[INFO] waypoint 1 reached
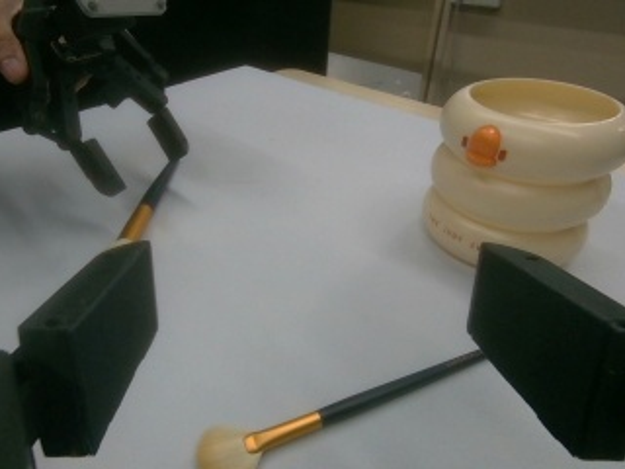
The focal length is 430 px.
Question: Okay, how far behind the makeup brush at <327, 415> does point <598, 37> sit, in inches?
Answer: 44.1

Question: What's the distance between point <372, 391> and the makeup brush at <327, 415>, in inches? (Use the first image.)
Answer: 1.0

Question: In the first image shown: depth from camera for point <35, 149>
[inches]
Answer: 16.3

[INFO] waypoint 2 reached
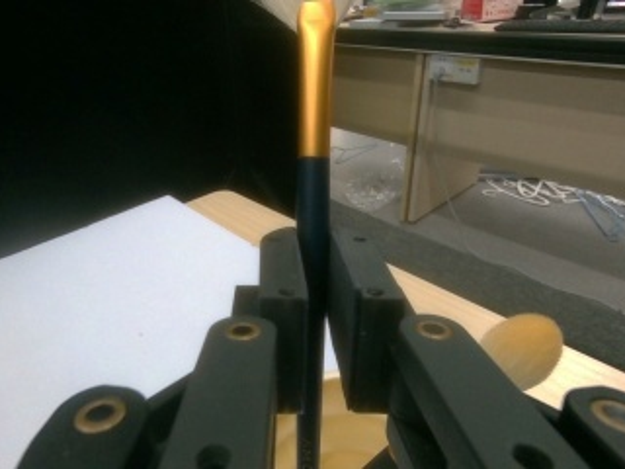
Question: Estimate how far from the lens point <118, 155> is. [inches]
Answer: 34.4

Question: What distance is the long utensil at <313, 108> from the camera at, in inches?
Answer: 3.4

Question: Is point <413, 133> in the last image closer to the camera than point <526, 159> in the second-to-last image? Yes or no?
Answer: No

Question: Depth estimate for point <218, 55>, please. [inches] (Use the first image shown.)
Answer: 42.0

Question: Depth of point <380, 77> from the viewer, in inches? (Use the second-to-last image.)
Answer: 71.1

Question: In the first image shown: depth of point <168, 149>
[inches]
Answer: 13.3

